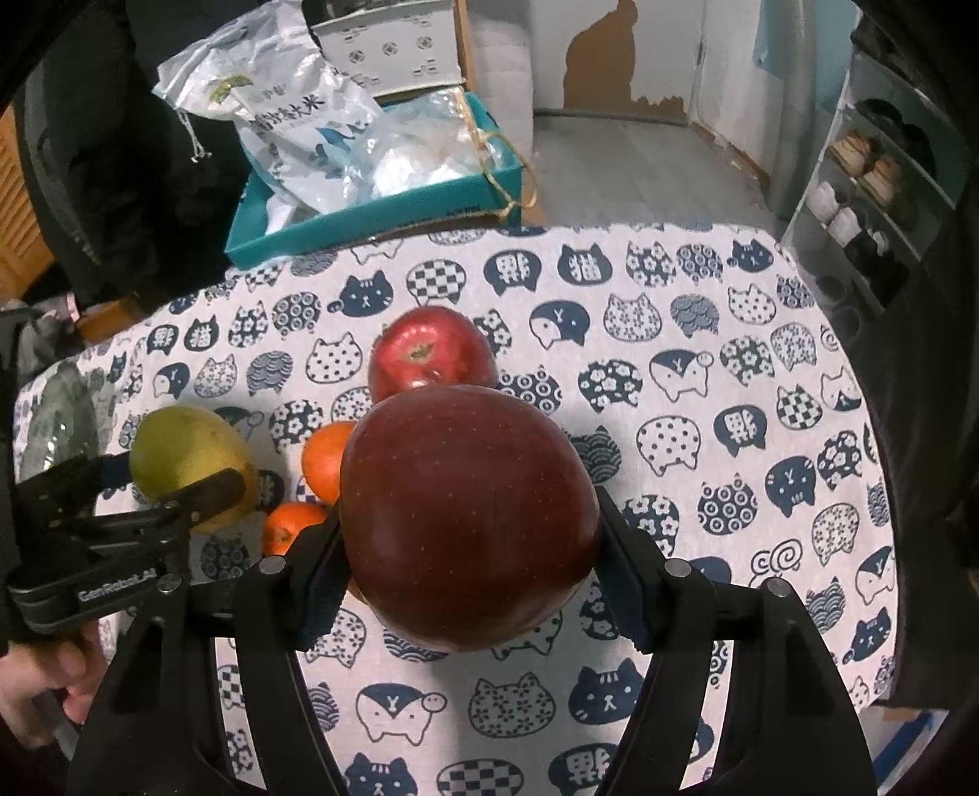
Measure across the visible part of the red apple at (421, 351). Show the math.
Physical size ≈ 5.9 cm
Opposite edges: (369, 359), (486, 342)
Size in the image = √((486 - 369)² + (359 - 342)²) = 118 px
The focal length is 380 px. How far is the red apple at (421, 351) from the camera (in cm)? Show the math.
Distance from the camera = focal length × physical size / size in the image = 380 × 5.9 / 118 = 19.0 cm
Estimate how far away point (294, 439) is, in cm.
22.3
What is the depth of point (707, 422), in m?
0.200
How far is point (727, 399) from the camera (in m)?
0.202
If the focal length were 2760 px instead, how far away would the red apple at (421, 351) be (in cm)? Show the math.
Distance from the camera = focal length × physical size / size in the image = 2760 × 5.9 / 118 = 138.0 cm
